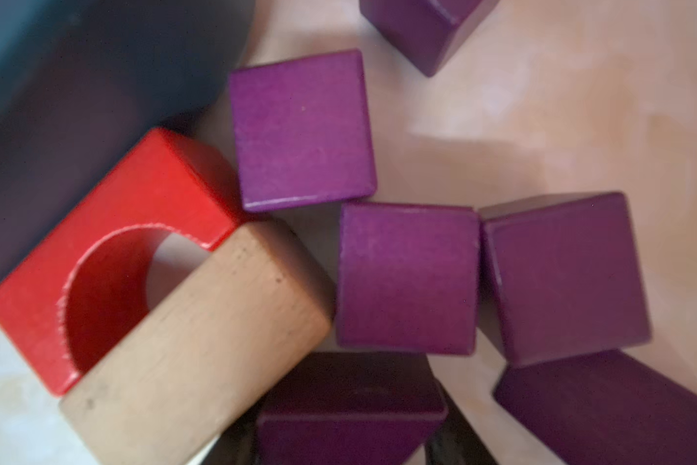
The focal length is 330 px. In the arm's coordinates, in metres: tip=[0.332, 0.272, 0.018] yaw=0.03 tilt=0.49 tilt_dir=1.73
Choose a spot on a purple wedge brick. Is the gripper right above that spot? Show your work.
Purple wedge brick: pixel (348, 392)
Spot straight below the gripper: (344, 400)
Error right in the picture: about 0.001 m
Error up in the picture: about 0.010 m
Picture right, in the arm's axes = (cos(yaw), sin(yaw)) = (cos(0.03), sin(0.03)) = (1.000, 0.030)
Picture up, in the arm's axes = (-sin(yaw), cos(yaw)) = (-0.030, 1.000)
Move = error right * picture right + error up * picture up = 0.001 * (1.000, 0.030) + 0.010 * (-0.030, 1.000) = (0.001, 0.010) m
New position = tip + move = (0.332, 0.272) + (0.001, 0.010) = (0.333, 0.282) m
Distance to move = sqrt(0.001^2 + 0.010^2) = 0.010 m
Lined up (within 0.02 m)? 0.010 < 0.02, so yes
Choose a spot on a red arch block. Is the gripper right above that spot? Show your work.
Red arch block: pixel (114, 253)
Spot straight below the gripper: (344, 400)
Error right in the picture: about -0.057 m
Error up in the picture: about 0.040 m
Picture right, in the arm's axes = (cos(yaw), sin(yaw)) = (cos(0.03), sin(0.03)) = (1.000, 0.030)
Picture up, in the arm's axes = (-sin(yaw), cos(yaw)) = (-0.030, 1.000)
Move = error right * picture right + error up * picture up = -0.057 * (1.000, 0.030) + 0.040 * (-0.030, 1.000) = (-0.058, 0.038) m
New position = tip + move = (0.332, 0.272) + (-0.058, 0.038) = (0.274, 0.310) m
Distance to move = sqrt((-0.058)^2 + 0.038^2) = 0.069 m
Lined up (within 0.02 m)? 0.069 >= 0.02, so no
